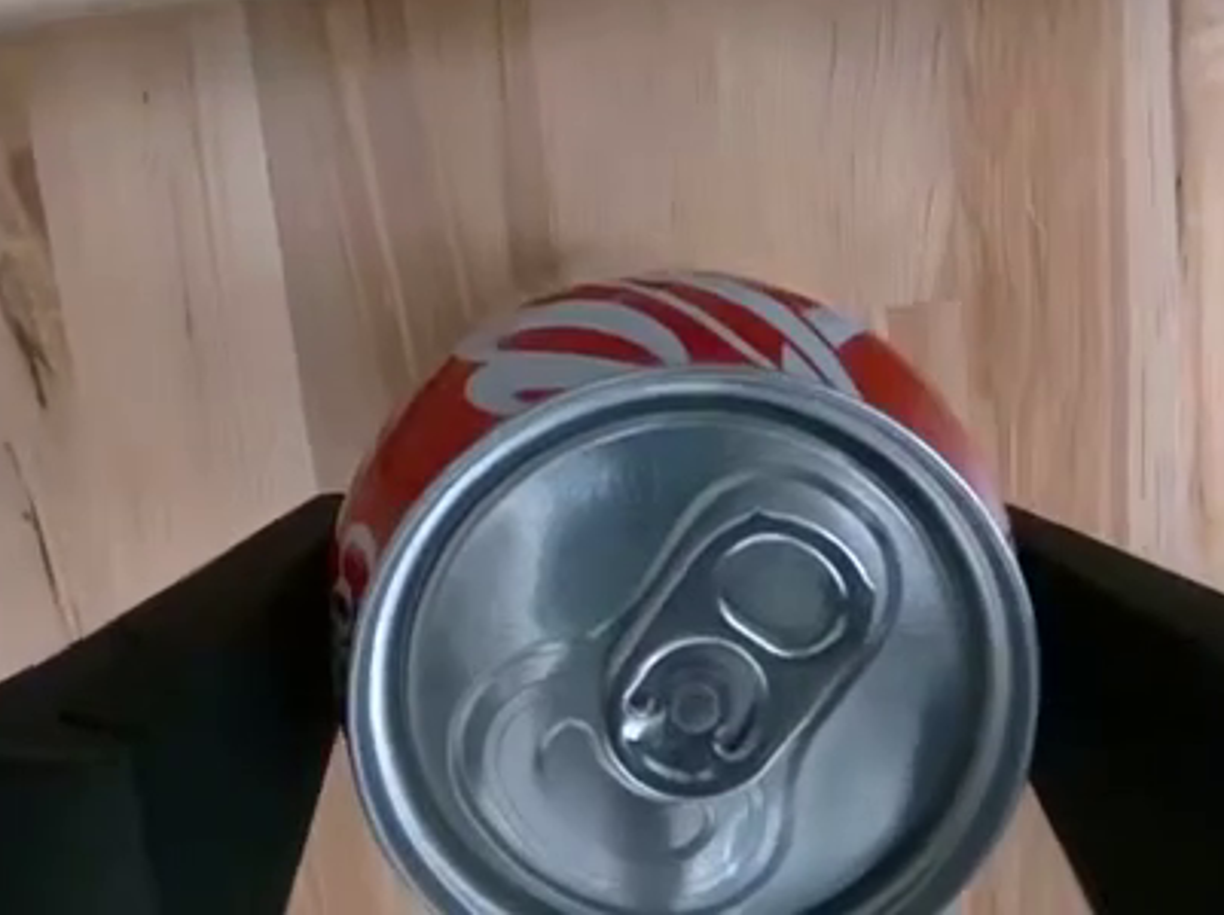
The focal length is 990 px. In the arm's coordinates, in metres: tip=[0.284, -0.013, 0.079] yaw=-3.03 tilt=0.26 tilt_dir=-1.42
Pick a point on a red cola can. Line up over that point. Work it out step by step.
Red cola can: at (685, 617)
Where the gripper would land: (684, 533)
Offset right in the picture ≈ -0.003 m
Offset up in the picture ≈ 0.001 m
Picture right, in the arm's axes = (cos(yaw), sin(yaw)) = (cos(-3.03), sin(-3.03)) = (-0.994, -0.111)
Picture up, in the arm's axes = (-sin(yaw), cos(yaw)) = (0.111, -0.994)
Move = offset right × picture right + offset up × picture up = -0.003 × (-0.994, -0.111) + 0.001 × (0.111, -0.994) = (0.003, -0.001) m
Target = tip + move = (0.284, -0.013) + (0.003, -0.001) = (0.287, -0.014) m
Distance to move = √(0.003² + (-0.001)²) = 0.003 m
Lined up already (within 0.02 m)? 0.003 < 0.02, so yes
